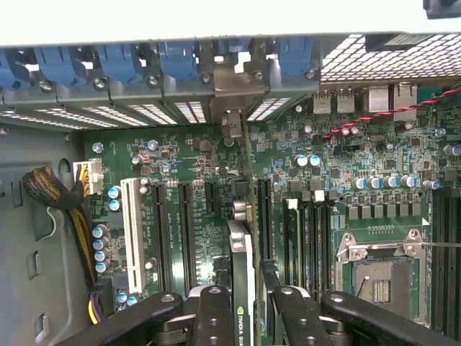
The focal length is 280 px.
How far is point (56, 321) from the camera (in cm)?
18.0
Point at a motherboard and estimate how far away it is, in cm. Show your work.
Position in the image: (341, 205)
Edges: (90, 198), (433, 215)
Size in pixels = sqrt((433 - 90)^2 + (215 - 198)^2) = 343 px
True size: about 27.6 cm
Distance from the camera = focal length * true size / size in pixels = 280 * 27.6 / 343 = 22.5 cm
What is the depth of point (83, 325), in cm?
21.1
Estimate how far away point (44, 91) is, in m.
0.107
